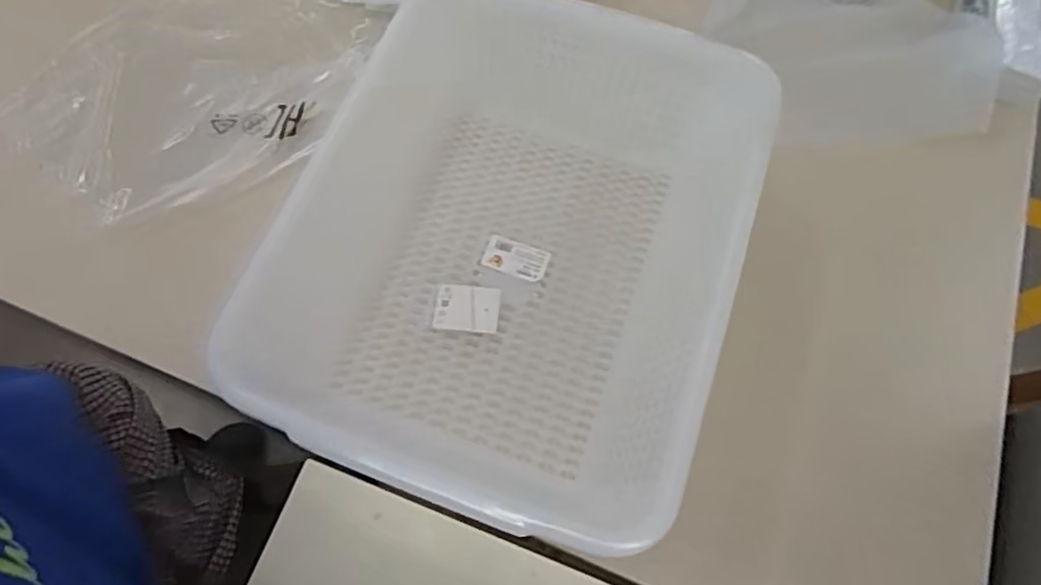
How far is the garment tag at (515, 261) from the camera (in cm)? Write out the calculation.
Edges: (484, 249), (547, 270)
Actual size ≈ 6.4 cm
Size in pixels = √((547 − 484)² + (270 − 249)²) = 66 px
Focal length ≈ 670 px
Depth = focal length × actual size / size in pixels = 670 × 6.4 / 66 = 65.0 cm
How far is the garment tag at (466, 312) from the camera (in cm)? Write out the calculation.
Edges: (433, 309), (499, 309)
Actual size ≈ 6.2 cm
Size in pixels = 499 − 433 = 66 px
Depth = focal length × actual size / size in pixels = 670 × 6.2 / 66 = 62.9 cm
